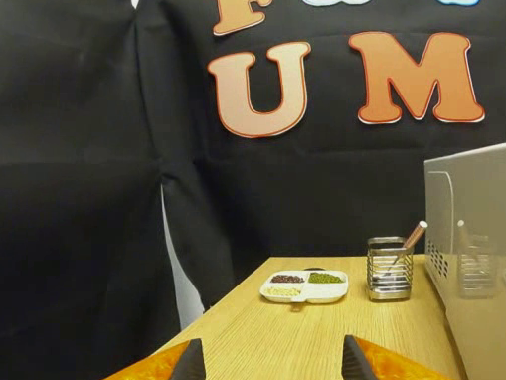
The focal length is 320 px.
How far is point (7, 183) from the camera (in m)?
0.491
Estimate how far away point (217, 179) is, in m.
0.987
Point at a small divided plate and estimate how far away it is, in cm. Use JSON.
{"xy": [312, 291], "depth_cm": 54.4}
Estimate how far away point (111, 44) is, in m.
0.823
